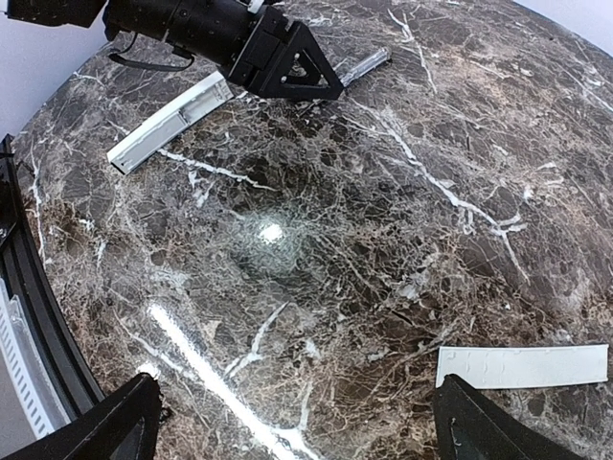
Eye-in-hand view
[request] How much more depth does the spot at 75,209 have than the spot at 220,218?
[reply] The spot at 75,209 is farther by 5.0cm.
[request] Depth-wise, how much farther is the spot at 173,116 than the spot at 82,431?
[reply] About 25.4cm further away.
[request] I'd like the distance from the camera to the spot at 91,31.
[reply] Close to 47.1cm.
